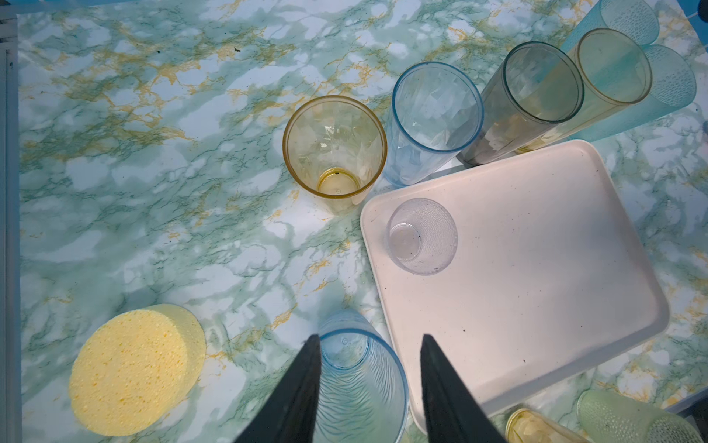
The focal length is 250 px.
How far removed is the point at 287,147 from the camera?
19.8cm

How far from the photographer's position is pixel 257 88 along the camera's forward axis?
1.153 feet

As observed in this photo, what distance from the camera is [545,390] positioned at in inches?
12.24

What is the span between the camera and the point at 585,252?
0.352 m

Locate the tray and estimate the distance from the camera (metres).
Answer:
[537, 306], 0.329 metres

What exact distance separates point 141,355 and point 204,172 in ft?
0.633

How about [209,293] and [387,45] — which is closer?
[209,293]

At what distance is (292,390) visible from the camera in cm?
6.4

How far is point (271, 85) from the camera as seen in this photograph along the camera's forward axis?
1.164 ft

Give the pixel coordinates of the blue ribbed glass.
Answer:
[360, 383]

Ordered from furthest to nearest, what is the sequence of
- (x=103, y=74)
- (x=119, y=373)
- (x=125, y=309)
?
1. (x=103, y=74)
2. (x=125, y=309)
3. (x=119, y=373)

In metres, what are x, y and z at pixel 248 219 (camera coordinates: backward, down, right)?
(-0.314, 0.016, -0.154)

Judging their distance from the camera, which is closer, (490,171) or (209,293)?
(209,293)

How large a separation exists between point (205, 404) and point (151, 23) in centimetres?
47.2

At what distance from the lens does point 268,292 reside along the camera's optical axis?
29.9 centimetres

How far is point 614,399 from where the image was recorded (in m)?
0.297

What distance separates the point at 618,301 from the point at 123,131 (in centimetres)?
69.6

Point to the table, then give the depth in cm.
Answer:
(153,192), 30.7 cm

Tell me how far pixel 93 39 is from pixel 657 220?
2.797 ft

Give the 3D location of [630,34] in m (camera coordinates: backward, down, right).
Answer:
(-0.302, -0.196, 0.319)
